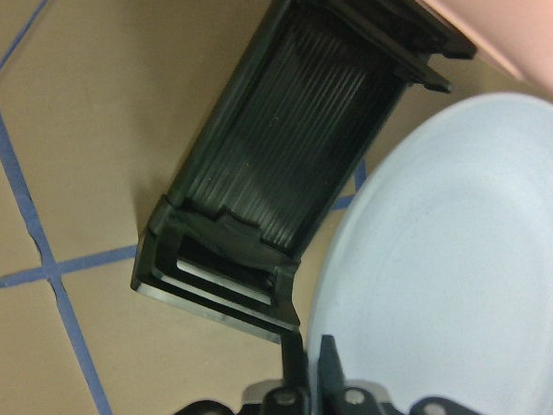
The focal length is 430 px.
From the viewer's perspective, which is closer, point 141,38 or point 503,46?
point 503,46

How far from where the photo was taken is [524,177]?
200 mm

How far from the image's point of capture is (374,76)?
0.304 meters

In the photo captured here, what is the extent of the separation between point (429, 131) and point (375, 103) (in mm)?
147

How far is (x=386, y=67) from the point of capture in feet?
0.995

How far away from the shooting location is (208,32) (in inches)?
11.28

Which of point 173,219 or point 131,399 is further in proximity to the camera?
point 131,399

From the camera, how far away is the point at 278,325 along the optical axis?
0.293 m

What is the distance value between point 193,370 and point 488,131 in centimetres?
29.6

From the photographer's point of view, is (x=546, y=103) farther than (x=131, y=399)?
No

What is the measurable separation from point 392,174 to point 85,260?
0.238 m

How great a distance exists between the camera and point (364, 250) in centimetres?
18.1

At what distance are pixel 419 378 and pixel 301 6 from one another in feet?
0.755

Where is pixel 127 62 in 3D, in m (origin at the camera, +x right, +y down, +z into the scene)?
(-0.097, -0.095, 0.280)

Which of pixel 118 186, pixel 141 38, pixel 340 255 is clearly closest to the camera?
pixel 340 255

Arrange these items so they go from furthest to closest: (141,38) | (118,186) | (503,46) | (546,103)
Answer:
(118,186), (141,38), (503,46), (546,103)

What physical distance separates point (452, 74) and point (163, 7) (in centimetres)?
22.0

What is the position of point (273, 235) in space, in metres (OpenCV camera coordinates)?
(-0.002, 0.021, 0.326)

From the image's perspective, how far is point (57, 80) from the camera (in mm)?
274

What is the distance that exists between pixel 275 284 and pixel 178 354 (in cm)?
11.1

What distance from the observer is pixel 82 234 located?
307 mm

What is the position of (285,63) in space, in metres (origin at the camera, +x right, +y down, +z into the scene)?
(0.006, -0.096, 0.289)

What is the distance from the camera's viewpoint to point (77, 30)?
268mm
